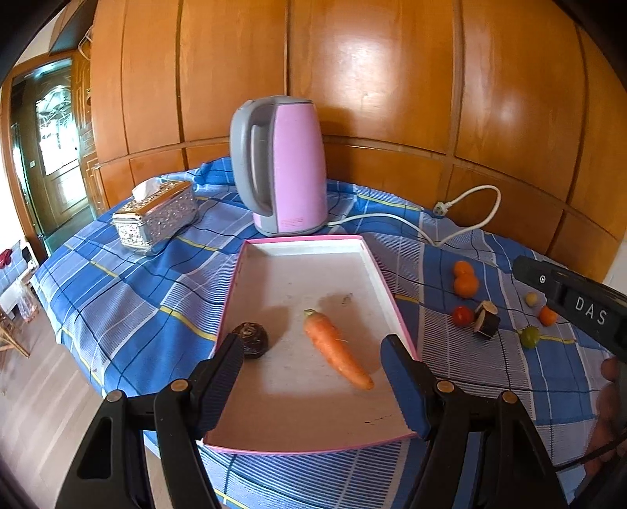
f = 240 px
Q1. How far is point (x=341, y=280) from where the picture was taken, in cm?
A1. Approximately 33.3 cm

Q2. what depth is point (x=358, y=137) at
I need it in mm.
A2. Approximately 481 mm

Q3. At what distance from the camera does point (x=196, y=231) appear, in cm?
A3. Approximately 46.0 cm

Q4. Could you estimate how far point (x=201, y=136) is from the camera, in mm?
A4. Approximately 593 mm

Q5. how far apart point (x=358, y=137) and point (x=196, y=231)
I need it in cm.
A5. Approximately 41.5 cm

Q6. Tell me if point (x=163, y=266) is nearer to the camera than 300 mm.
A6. Nope

